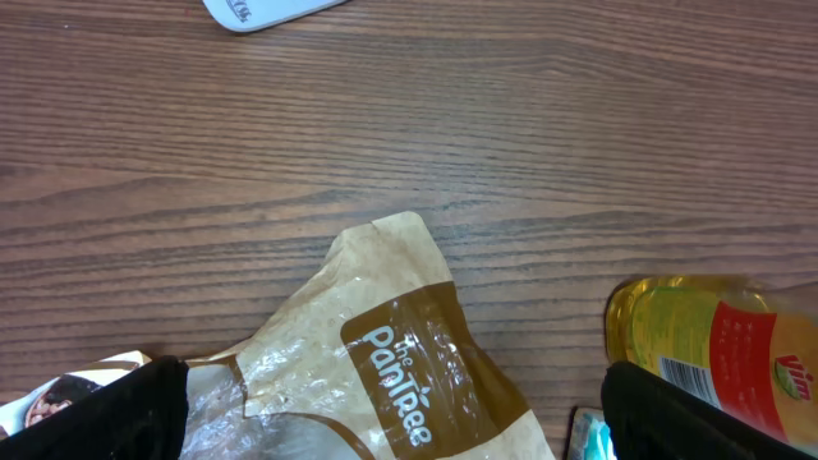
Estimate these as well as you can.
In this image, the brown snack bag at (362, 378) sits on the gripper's left.
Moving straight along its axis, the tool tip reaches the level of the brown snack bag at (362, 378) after 6.3 centimeters.
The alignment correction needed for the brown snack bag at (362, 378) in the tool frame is 1.9 centimeters to the left and 6.2 centimeters down.
